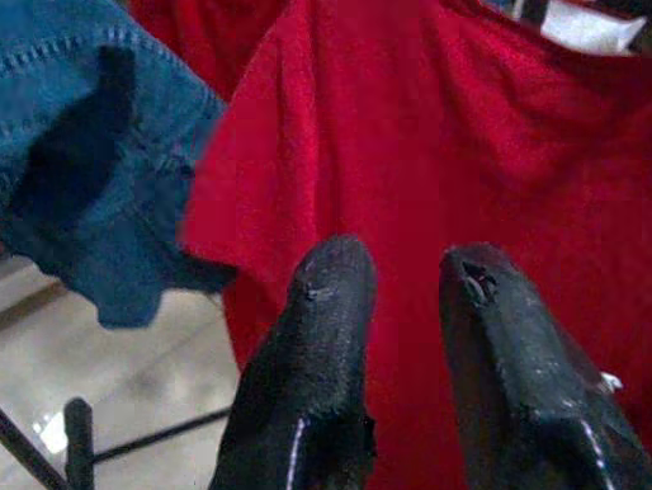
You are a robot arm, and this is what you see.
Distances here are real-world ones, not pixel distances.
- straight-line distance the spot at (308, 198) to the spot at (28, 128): 19.3 cm
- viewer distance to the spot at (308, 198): 31.6 cm
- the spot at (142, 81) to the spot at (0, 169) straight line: 11.4 cm
